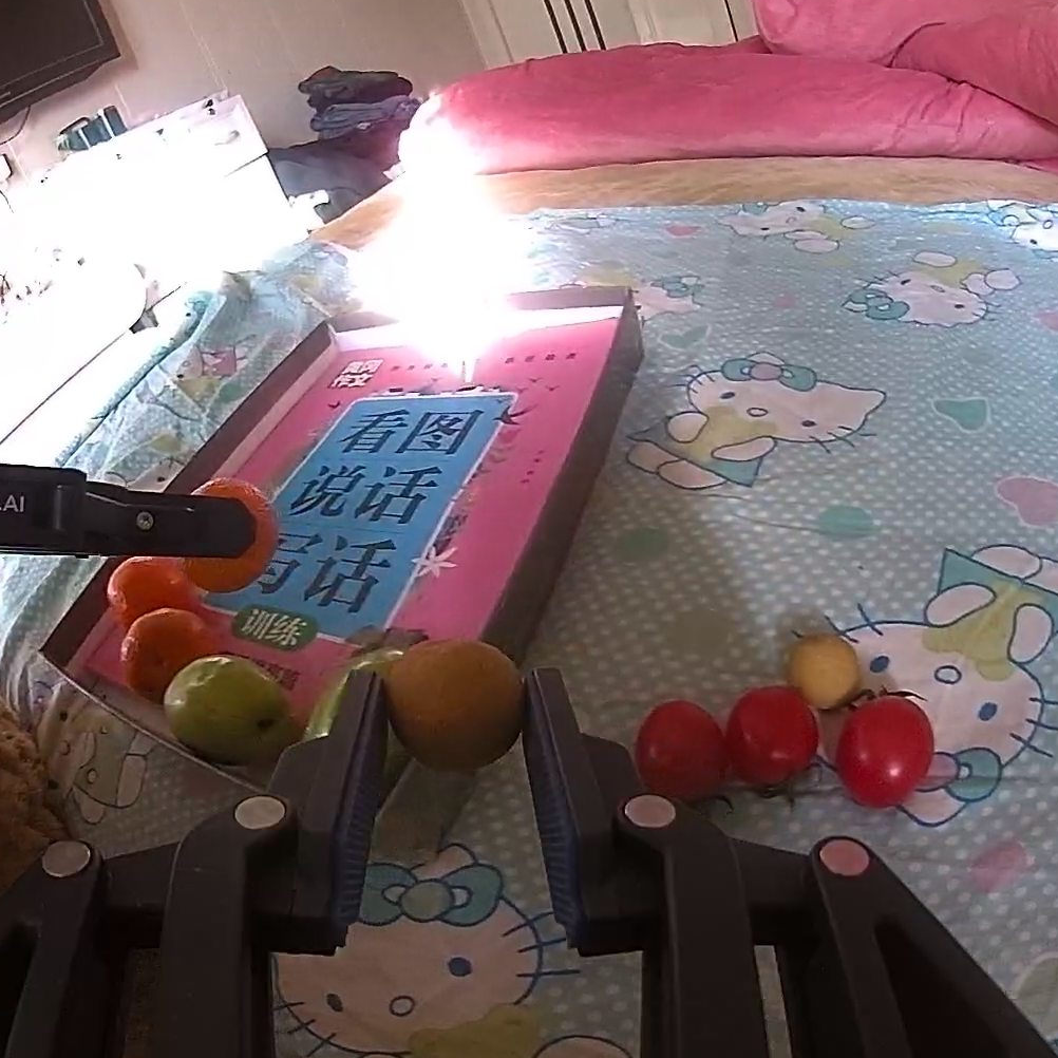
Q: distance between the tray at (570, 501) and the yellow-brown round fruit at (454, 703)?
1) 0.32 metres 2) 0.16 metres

2)

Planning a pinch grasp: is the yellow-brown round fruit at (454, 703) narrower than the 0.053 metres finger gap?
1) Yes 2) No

1)

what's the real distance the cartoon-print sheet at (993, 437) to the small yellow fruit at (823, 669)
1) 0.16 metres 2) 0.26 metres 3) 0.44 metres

1)

